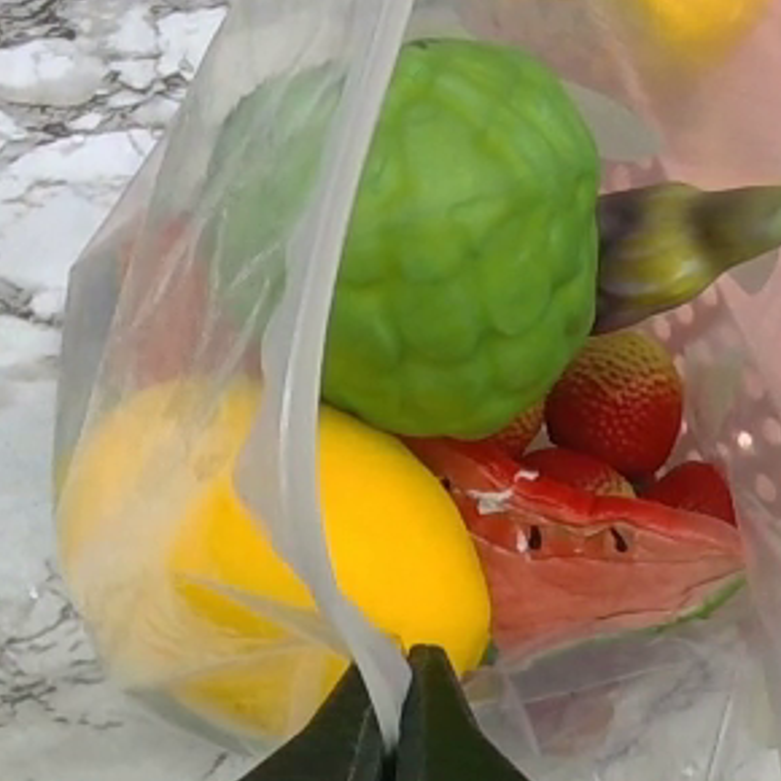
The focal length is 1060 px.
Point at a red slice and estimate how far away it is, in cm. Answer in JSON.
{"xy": [585, 566], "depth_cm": 22.7}
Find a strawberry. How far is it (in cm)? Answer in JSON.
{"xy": [615, 405], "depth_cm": 28.0}
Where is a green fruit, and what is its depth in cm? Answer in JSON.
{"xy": [472, 251], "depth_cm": 16.6}
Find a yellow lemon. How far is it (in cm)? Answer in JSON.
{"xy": [195, 612], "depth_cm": 17.9}
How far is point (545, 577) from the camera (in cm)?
22.9
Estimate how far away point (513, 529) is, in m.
0.23
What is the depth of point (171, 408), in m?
0.18
